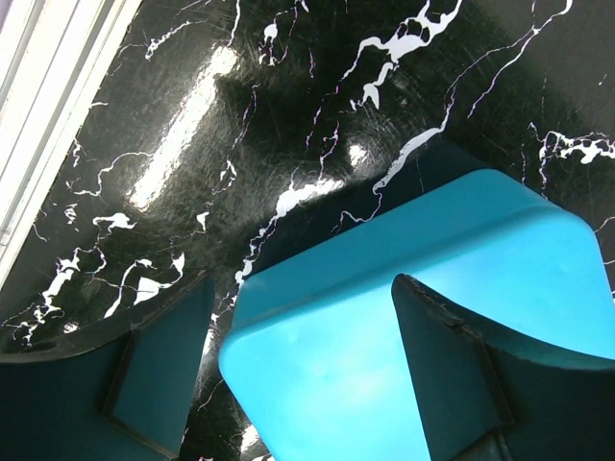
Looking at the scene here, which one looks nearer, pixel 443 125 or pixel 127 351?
pixel 127 351

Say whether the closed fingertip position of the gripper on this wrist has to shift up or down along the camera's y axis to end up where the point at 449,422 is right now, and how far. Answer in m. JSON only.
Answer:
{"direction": "down", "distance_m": 0.027}

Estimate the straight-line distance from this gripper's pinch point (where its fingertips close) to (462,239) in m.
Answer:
0.07

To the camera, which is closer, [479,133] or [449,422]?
[449,422]

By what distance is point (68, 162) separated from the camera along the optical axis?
196 millimetres

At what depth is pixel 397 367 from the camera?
0.586 feet

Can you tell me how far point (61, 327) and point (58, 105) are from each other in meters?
0.14

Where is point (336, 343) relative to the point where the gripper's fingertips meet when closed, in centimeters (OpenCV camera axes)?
(1.5, 3.1, 2.5)

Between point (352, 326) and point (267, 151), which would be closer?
point (352, 326)

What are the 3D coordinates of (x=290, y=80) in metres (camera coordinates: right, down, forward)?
(-0.009, -0.076, 0.184)

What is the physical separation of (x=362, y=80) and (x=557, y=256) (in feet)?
0.40

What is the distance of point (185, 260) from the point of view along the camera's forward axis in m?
0.23

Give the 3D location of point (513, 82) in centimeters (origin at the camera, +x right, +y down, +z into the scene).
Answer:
(10.6, -7.8, 19.1)

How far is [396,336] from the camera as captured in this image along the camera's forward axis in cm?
17.2

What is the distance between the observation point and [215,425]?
298 mm

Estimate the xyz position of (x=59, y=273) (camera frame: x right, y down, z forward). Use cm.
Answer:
(-15.2, 2.4, 22.5)

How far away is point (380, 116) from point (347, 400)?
14.6cm

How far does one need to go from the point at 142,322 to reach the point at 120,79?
0.460ft

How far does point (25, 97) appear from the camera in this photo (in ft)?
0.60

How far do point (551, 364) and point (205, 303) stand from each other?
10.8 cm

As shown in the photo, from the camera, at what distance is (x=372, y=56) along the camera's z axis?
0.18 m

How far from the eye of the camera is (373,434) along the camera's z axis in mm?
195

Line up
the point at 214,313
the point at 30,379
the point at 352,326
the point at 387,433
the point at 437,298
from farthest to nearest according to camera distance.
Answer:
the point at 214,313 > the point at 387,433 > the point at 352,326 > the point at 437,298 > the point at 30,379

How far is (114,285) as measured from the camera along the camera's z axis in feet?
0.76

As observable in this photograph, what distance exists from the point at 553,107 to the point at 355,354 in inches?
6.58

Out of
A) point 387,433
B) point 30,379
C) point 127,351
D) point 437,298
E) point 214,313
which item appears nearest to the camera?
point 30,379

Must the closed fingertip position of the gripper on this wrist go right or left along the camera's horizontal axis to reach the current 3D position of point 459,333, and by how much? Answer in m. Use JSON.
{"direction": "right", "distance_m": 0.037}
